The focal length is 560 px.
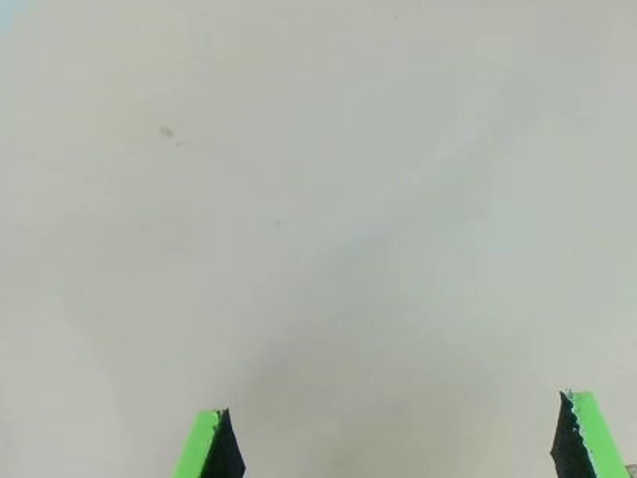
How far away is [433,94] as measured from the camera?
1.122 feet

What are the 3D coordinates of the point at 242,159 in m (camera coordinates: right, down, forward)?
(-0.048, -0.049, 0.348)

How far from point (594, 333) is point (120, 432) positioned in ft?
1.034

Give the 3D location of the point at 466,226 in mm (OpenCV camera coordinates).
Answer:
(90, -8, 336)

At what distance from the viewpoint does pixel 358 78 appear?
13.62 inches

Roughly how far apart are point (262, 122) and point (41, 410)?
24.7 cm

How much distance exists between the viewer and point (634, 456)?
31.8 cm

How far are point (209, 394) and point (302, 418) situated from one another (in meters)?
0.060

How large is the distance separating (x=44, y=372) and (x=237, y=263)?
6.25 inches

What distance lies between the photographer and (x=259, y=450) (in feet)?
1.104

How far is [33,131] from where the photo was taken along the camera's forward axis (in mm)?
361

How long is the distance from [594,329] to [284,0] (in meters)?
0.295

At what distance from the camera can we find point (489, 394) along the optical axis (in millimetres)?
328

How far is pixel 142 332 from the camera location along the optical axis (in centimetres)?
34.7

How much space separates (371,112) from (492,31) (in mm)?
99

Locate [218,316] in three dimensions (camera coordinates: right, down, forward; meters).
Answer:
(-0.062, 0.047, 0.343)

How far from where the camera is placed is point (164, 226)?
350 mm

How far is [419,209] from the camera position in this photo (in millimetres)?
338
